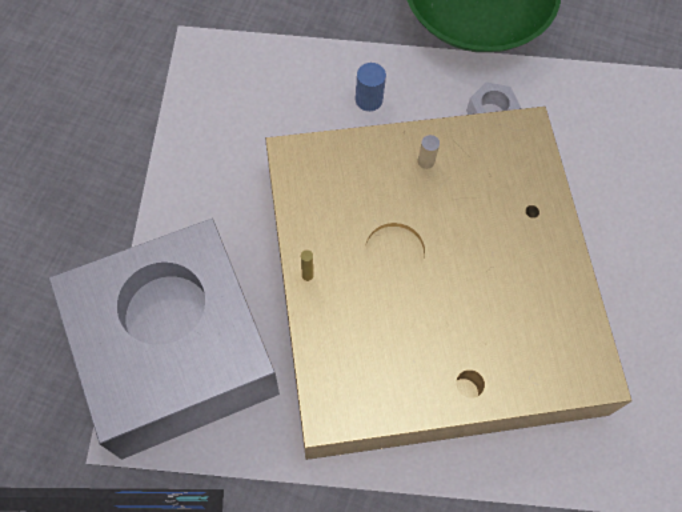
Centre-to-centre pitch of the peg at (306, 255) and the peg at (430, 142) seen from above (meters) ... 0.089
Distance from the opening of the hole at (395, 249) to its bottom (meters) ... 0.004
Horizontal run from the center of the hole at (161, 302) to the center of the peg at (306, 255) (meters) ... 0.071
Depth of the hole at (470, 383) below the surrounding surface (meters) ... 0.018
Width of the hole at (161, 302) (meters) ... 0.041
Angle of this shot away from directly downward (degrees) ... 23
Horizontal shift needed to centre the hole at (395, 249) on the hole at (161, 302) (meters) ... 0.116
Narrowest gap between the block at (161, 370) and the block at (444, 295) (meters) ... 0.009
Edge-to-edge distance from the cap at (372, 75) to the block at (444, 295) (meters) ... 0.030
